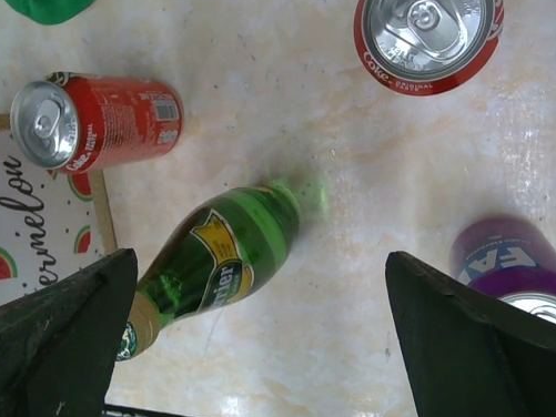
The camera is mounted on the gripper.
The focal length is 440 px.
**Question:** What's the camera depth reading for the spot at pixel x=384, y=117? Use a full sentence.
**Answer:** From the lens, the spot at pixel x=384, y=117 is about 306 millimeters away.

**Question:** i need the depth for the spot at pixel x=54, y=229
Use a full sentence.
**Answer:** The distance between the lens and the spot at pixel x=54, y=229 is 336 millimeters.

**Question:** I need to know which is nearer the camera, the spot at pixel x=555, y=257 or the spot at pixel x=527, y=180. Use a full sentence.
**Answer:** Of the spot at pixel x=555, y=257 and the spot at pixel x=527, y=180, the one in front from the camera's view is the spot at pixel x=555, y=257.

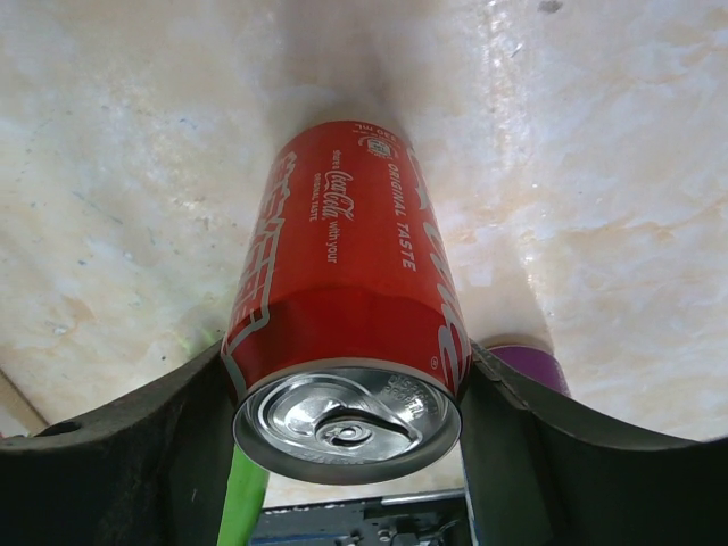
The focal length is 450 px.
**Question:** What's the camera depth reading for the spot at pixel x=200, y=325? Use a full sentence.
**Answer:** From the lens, the spot at pixel x=200, y=325 is about 257 millimeters away.

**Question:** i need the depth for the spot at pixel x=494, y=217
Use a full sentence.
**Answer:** The distance between the lens and the spot at pixel x=494, y=217 is 206 millimeters.

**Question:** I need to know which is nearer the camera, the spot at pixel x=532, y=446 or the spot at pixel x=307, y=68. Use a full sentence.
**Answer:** Of the spot at pixel x=532, y=446 and the spot at pixel x=307, y=68, the one in front from the camera's view is the spot at pixel x=532, y=446.

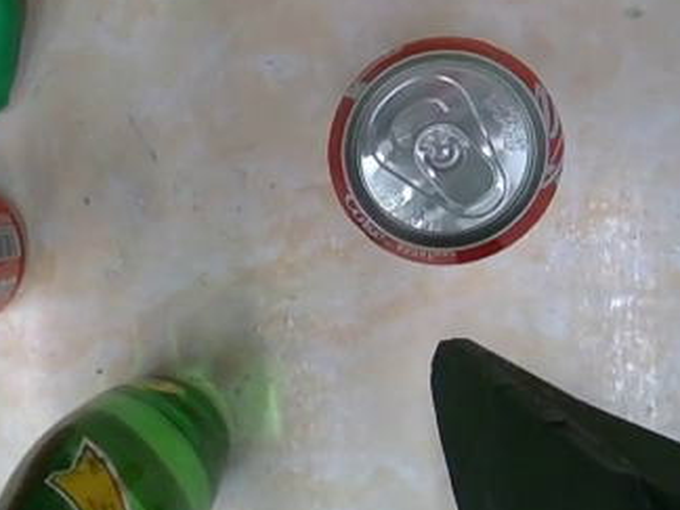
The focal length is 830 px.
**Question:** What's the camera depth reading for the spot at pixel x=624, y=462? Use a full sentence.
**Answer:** From the lens, the spot at pixel x=624, y=462 is about 94 millimeters away.

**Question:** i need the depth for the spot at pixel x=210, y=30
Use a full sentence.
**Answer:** The distance between the lens and the spot at pixel x=210, y=30 is 347 millimeters.

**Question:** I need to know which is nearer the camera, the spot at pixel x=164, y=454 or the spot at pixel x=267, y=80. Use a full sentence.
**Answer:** Of the spot at pixel x=164, y=454 and the spot at pixel x=267, y=80, the one in front from the camera's view is the spot at pixel x=164, y=454.

